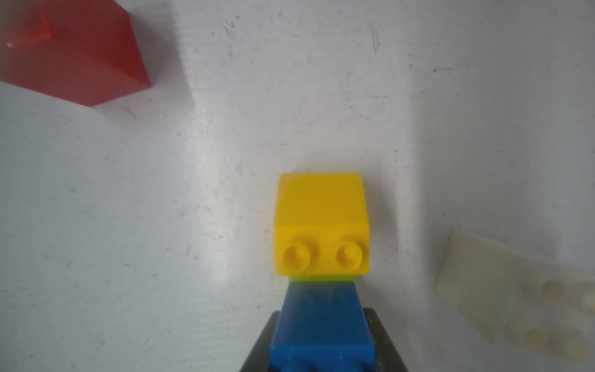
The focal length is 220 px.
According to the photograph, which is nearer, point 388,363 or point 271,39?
point 388,363

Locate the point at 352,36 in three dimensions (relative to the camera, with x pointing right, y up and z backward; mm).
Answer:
(24, 60, -94)

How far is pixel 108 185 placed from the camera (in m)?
0.100

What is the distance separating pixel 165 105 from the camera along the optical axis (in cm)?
9.6

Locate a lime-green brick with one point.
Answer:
(322, 279)

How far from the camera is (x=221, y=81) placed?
0.096 metres

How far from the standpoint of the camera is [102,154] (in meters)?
0.098

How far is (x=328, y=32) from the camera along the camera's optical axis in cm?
9.3

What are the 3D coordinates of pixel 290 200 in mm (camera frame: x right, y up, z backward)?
(-3, -6, -87)

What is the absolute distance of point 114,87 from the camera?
3.55 inches

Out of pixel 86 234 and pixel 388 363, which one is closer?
pixel 388 363

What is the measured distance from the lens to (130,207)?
3.98 inches

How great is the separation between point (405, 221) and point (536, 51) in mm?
89

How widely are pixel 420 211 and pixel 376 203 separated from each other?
0.021 meters

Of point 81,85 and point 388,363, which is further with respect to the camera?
point 81,85

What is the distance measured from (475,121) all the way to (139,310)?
7.12 inches

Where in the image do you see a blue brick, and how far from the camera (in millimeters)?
(320, 311), 76 millimeters

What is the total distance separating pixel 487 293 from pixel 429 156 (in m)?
0.055

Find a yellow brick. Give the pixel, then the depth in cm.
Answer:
[320, 224], 7.8 cm

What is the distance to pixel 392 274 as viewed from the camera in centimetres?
10.4
